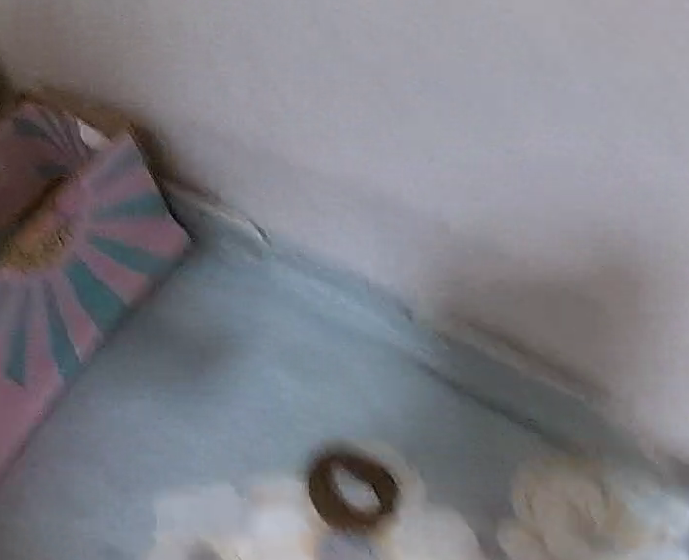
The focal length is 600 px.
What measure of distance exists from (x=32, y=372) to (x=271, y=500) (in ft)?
0.573

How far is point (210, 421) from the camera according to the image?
1.089 feet

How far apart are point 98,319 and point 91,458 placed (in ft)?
0.289

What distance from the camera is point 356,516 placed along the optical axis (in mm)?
289

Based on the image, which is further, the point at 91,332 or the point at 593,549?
the point at 91,332

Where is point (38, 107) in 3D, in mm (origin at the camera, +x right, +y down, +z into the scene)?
(-231, -139, 399)

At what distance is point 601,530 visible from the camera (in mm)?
263

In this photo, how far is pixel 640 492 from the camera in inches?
10.59

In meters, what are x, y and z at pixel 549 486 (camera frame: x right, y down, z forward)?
(0.103, 0.104, 0.282)

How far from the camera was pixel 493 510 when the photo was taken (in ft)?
0.919

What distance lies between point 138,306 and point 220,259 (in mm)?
63

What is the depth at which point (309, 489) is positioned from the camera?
11.85 inches

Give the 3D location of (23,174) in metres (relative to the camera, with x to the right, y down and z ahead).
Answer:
(-0.266, -0.101, 0.444)

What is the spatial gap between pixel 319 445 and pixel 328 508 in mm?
35

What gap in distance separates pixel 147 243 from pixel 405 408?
0.203 m

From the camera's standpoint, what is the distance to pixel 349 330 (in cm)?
35.1

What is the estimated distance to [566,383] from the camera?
30.1cm

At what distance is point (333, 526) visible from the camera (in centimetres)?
28.8

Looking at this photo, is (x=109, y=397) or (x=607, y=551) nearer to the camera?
(x=607, y=551)

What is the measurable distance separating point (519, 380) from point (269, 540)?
0.158 meters
